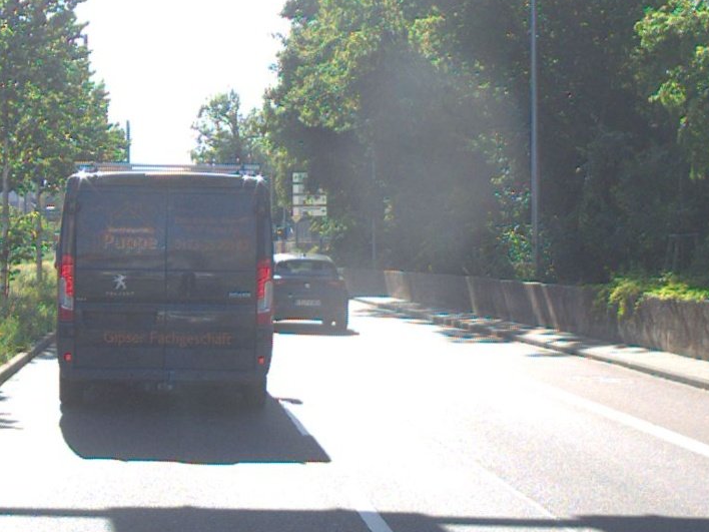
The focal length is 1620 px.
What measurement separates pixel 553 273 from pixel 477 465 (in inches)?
933

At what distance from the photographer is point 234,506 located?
9577 mm

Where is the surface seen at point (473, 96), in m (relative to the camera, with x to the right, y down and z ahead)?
(3.27, -4.51, 45.83)

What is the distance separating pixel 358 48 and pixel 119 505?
36413mm

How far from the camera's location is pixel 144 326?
1412 cm

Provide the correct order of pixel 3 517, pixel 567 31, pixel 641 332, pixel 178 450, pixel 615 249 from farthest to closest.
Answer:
pixel 567 31, pixel 615 249, pixel 641 332, pixel 178 450, pixel 3 517

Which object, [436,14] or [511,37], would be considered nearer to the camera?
[511,37]

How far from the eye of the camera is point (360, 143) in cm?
6383

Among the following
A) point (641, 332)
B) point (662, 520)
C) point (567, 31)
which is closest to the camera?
point (662, 520)

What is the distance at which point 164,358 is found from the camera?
14.4 meters

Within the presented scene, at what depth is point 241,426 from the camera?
13591 mm

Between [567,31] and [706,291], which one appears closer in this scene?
[706,291]

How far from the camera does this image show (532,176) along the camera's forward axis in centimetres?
4105

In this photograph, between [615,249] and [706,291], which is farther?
[615,249]

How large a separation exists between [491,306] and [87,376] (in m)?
23.1

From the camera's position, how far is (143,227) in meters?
14.3

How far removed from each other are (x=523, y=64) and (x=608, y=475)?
26.3 meters

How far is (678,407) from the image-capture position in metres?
16.2

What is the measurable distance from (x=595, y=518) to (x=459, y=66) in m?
28.5

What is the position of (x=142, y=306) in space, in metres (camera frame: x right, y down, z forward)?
(-1.89, 0.34, 14.33)

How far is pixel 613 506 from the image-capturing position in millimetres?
9854

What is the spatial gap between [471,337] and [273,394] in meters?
13.5

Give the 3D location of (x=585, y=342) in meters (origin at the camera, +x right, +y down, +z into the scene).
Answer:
(3.50, 1.11, 25.29)
